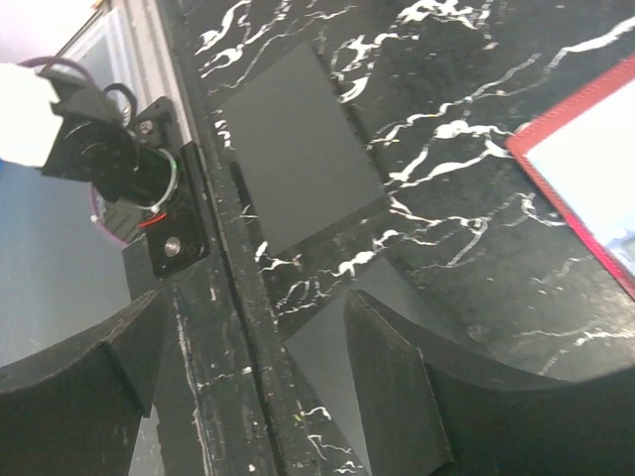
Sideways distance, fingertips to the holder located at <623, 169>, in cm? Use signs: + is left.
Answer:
-20.7
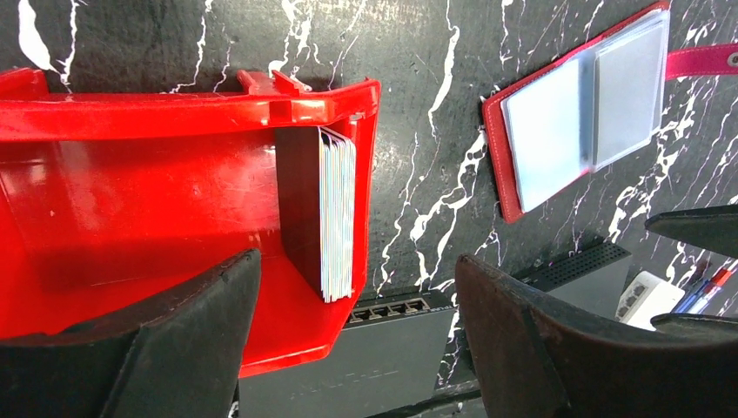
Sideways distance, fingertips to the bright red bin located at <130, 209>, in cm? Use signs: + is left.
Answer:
11.6
